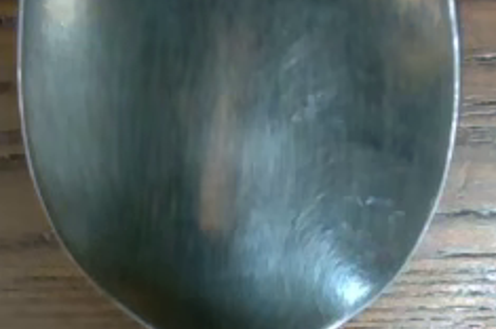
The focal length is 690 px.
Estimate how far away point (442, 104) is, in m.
0.072
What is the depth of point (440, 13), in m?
0.068
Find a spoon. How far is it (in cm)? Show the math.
Location: (239, 66)
Endpoints: (45, 204), (433, 204)
Apparent span = 433 - 45 = 388 px
Real span ~ 4.3 cm
Depth = focal length * real span / apparent span = 690 * 4.3 / 388 = 7.6 cm
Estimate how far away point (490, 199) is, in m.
0.079
